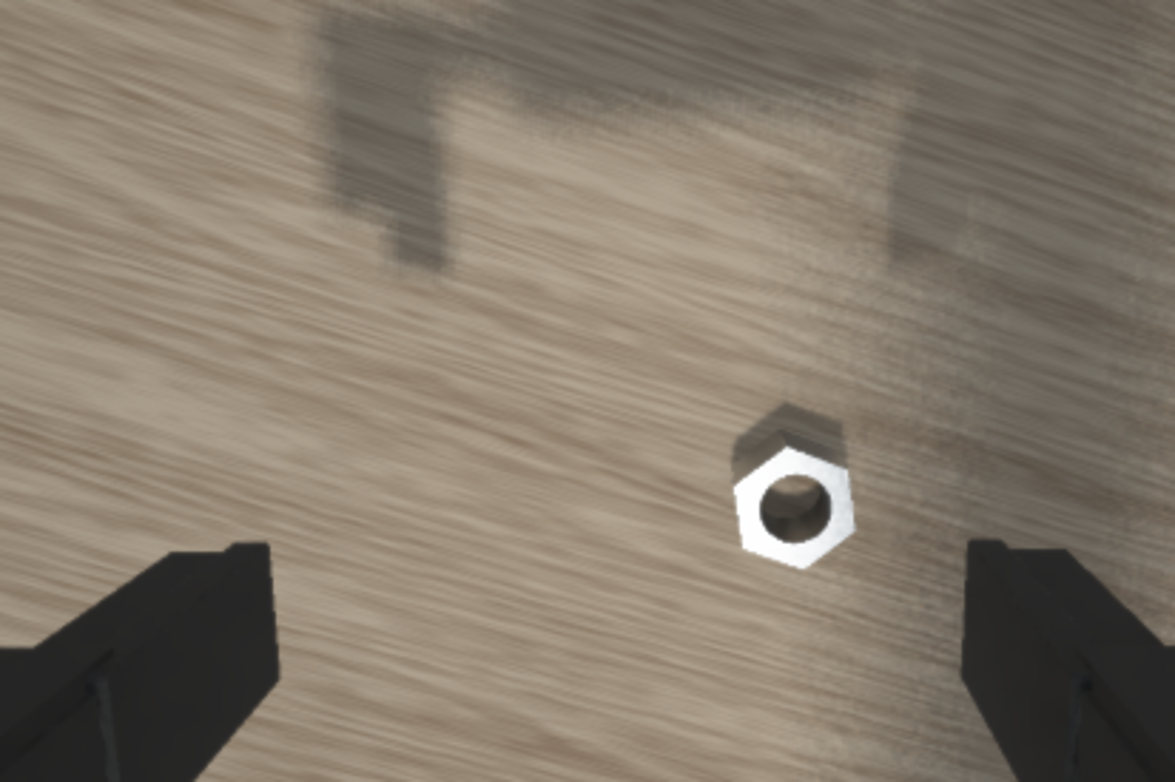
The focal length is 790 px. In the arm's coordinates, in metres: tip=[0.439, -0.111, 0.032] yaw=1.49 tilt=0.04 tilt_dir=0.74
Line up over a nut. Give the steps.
Nut: pixel (806, 527)
Where the gripper would land: (642, 414)
Gap right in the picture ≈ 0.039 m
Gap up in the picture ≈ -0.026 m
Picture right, in the arm's axes = (cos(yaw), sin(yaw)) = (cos(1.49), sin(1.49)) = (0.081, 0.997)
Picture up, in the arm's axes = (-sin(yaw), cos(yaw)) = (-0.997, 0.081)
Move = gap right · picture right + gap up · picture up = 0.039 · (0.081, 0.997) + (-0.026) · (-0.997, 0.081) = (0.029, 0.037) m
Goal = tip + move = (0.439, -0.111) + (0.029, 0.037) = (0.468, -0.074) m
Distance to move = √(0.029² + 0.037²) = 0.047 m
Lined up before the move (within 0.02 m)? 0.047 ≥ 0.02, so no
